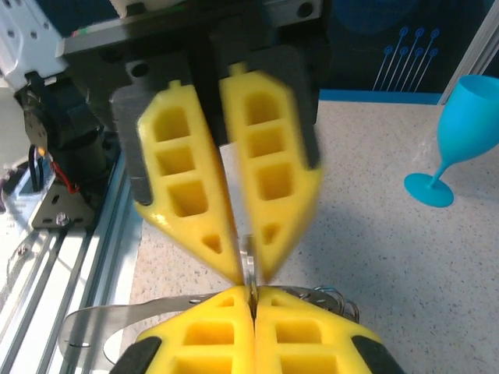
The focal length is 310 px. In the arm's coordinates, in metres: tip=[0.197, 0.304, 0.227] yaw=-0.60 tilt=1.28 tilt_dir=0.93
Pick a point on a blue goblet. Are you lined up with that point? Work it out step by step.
Blue goblet: at (468, 125)
Spot straight below the gripper: (255, 303)
Error right in the picture ≈ 0.269 m
Error up in the picture ≈ 0.270 m
Picture right, in the arm's axes = (cos(yaw), sin(yaw)) = (cos(-0.60), sin(-0.60)) = (0.825, -0.565)
Picture up, in the arm's axes = (-sin(yaw), cos(yaw)) = (0.565, 0.825)
Move = error right × picture right + error up × picture up = 0.269 × (0.825, -0.565) + 0.270 × (0.565, 0.825) = (0.374, 0.071) m
Goal = tip + move = (0.197, 0.304) + (0.374, 0.071) = (0.571, 0.375) m
Length of the move = √(0.374² + 0.071²) = 0.381 m
Lined up (within 0.02 m)? 0.381 ≥ 0.02, so no
